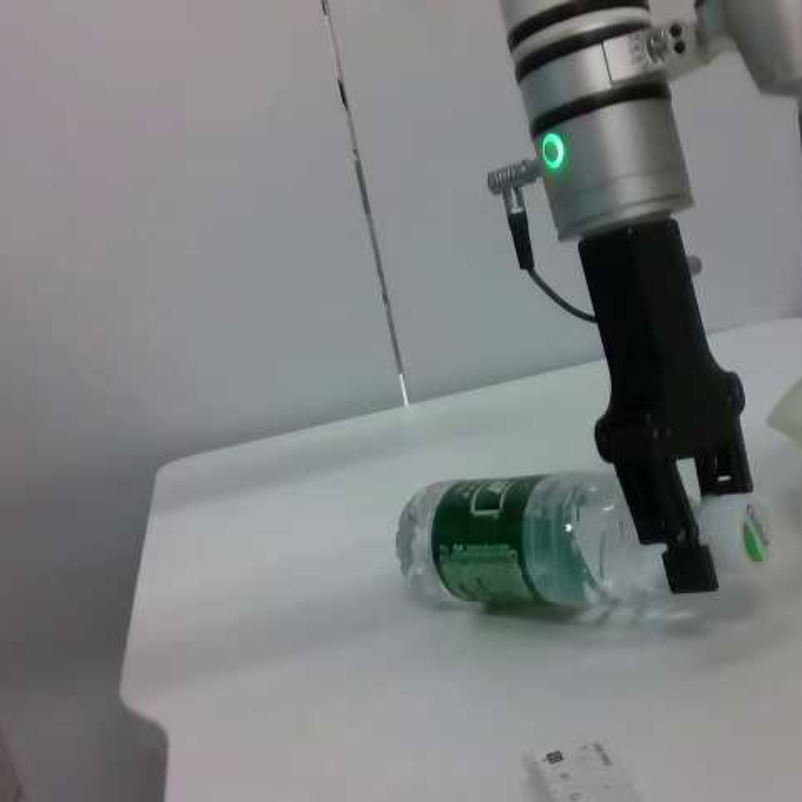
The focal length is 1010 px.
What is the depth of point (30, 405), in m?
0.817
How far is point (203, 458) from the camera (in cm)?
82.4
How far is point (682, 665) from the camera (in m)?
0.415
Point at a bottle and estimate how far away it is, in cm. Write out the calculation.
Position in the image: (530, 538)
Edge pixels: (579, 608), (586, 473)
Size in pixels = √((586 - 579)² + (608 - 473)²) = 135 px
True size ≈ 6.3 cm
Distance = focal length · true size / size in pixels = 1010 · 6.3 / 135 = 47.1 cm
